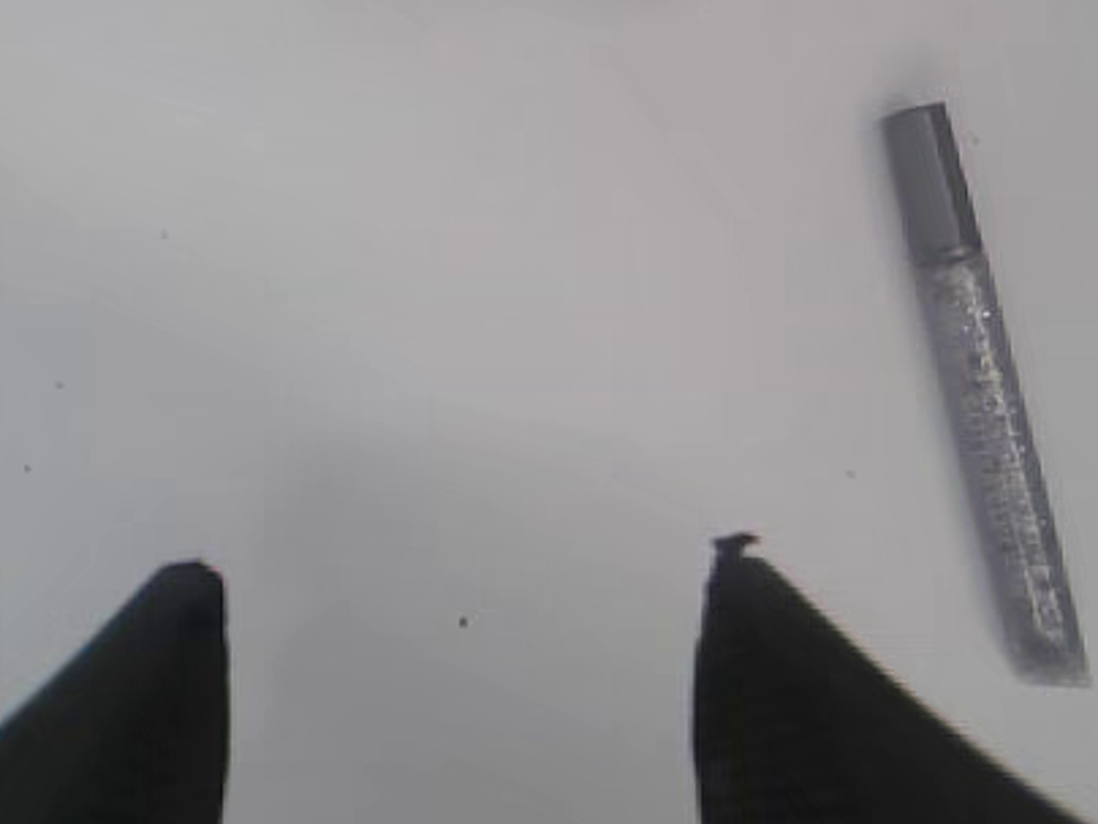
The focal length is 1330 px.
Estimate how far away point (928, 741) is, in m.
0.088
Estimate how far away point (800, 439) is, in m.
0.281
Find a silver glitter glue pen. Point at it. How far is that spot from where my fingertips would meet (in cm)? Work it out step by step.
Where the fingertips would meet: pixel (463, 657), depth ≈ 12.0 cm
Silver glitter glue pen: pixel (977, 373), depth ≈ 28.0 cm
Forward = object depth - fingertip depth = 28.0 - 12.0 = 16.0 cm
Right of the fingertips ≈ 11.0 cm
Down from the fingertips ≈ -1.7 cm
Total distance = √(forward² + right² + down²) = √(16.0² + 11.0² + (-1.7)²) = 19.5 cm
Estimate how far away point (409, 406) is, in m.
0.266
